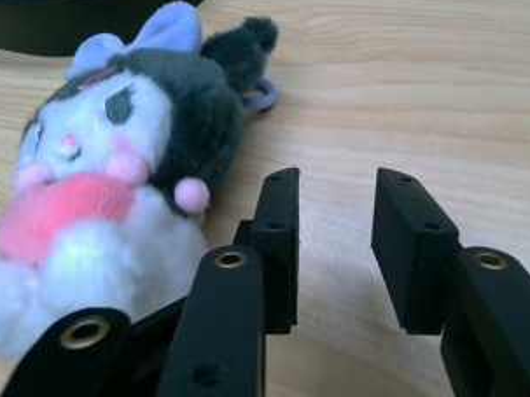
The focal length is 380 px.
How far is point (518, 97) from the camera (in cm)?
15.8
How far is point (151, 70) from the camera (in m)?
0.111
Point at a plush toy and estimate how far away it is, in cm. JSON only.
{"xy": [135, 130], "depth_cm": 10.3}
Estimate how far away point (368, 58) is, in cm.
17.9
